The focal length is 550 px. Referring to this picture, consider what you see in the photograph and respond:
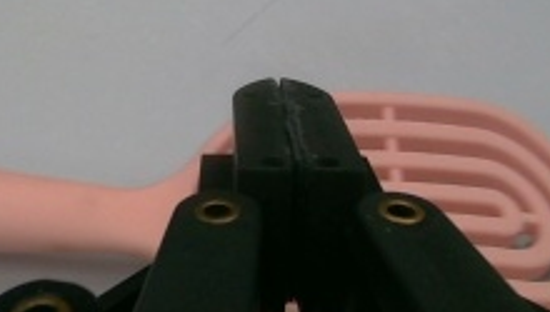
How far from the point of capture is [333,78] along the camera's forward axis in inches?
9.10

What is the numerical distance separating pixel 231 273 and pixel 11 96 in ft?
0.593

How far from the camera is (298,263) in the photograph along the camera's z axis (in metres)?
0.082

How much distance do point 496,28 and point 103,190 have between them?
0.680 feet

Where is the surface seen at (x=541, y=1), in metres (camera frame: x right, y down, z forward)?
(0.139, -0.082, 0.289)

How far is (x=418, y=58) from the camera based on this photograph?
24.6 cm

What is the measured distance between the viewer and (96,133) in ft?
0.649

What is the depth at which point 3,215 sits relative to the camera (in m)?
0.144

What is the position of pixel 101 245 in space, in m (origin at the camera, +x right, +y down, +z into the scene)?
(-0.046, 0.024, 0.144)

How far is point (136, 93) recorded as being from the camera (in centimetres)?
21.5

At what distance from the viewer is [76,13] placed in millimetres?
251

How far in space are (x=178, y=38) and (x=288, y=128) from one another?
165 mm

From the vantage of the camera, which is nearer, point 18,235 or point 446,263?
point 446,263

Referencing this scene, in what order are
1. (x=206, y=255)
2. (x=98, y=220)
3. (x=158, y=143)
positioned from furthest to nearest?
(x=158, y=143)
(x=98, y=220)
(x=206, y=255)

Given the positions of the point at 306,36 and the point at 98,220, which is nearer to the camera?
the point at 98,220

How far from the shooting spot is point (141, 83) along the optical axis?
21.9 cm

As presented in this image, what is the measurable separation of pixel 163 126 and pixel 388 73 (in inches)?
3.92

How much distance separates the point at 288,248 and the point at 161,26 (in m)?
0.192

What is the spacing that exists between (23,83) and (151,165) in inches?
2.82

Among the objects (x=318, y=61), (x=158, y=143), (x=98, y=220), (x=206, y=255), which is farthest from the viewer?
(x=318, y=61)

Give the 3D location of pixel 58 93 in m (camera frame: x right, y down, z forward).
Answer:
(-0.087, -0.025, 0.211)

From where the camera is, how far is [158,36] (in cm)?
24.3

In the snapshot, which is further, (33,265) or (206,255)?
(33,265)
